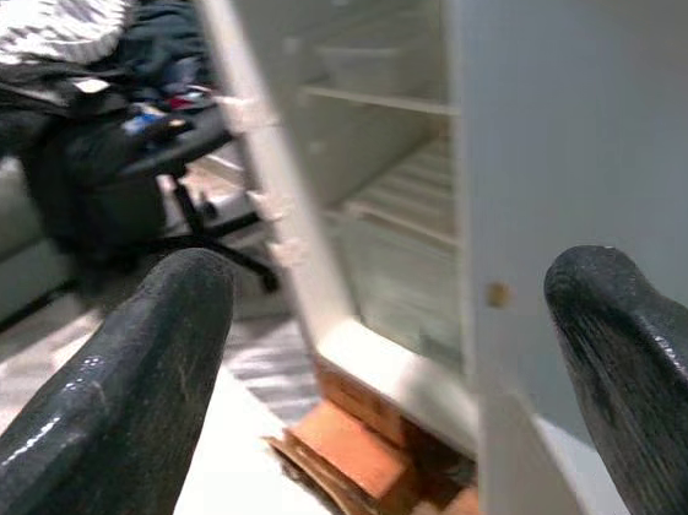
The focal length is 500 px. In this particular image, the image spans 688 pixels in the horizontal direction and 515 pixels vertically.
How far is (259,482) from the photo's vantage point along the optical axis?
0.895 metres

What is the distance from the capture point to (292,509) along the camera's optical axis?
2.774 ft

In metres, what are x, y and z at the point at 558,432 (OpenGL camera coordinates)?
(0.100, -0.082, -0.229)

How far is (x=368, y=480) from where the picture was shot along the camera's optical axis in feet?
2.606

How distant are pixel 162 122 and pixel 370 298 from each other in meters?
0.588

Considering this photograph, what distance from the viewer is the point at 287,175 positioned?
0.636m

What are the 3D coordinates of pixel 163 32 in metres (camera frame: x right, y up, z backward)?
(-0.381, 0.476, -1.052)

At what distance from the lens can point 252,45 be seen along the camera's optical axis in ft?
1.794

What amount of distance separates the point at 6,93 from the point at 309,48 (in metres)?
0.672

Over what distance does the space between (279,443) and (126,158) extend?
61.3 centimetres

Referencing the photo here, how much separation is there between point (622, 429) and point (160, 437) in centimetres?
6.8

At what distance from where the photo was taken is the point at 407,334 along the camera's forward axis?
745mm

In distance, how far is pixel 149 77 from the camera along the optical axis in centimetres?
104.0

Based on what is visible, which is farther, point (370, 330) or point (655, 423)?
point (370, 330)

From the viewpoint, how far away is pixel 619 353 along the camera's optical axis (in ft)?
0.243

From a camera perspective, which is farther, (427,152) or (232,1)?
(427,152)

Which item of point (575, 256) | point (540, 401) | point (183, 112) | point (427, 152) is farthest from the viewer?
point (183, 112)

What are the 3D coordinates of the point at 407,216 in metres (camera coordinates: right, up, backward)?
(0.079, 0.052, -0.614)

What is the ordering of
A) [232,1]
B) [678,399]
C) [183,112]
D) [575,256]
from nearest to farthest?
[678,399] → [575,256] → [232,1] → [183,112]

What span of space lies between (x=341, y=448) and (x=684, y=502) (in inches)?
32.99

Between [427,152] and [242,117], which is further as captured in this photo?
[427,152]

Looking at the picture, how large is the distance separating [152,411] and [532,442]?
0.771 feet

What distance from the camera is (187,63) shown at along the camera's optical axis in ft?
3.488
